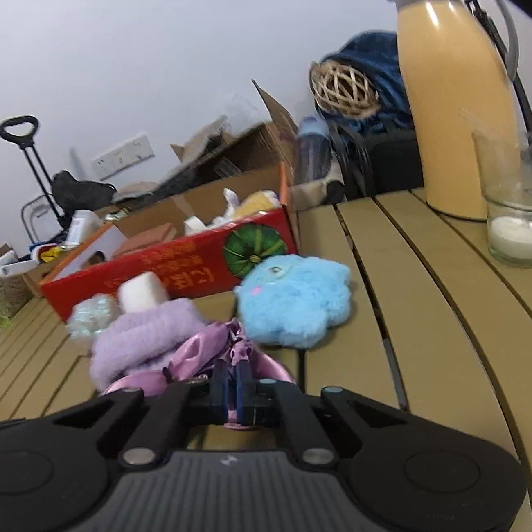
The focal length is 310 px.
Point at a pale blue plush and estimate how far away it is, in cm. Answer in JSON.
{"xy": [289, 300], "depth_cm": 20.3}
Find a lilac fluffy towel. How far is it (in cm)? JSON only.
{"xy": [141, 340], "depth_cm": 21.2}
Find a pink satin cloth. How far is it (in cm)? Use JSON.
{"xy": [221, 340], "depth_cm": 15.2}
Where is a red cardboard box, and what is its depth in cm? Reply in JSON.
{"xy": [193, 267], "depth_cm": 29.3}
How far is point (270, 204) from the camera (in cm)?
31.8
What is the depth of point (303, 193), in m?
0.460
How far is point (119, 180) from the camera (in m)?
1.044
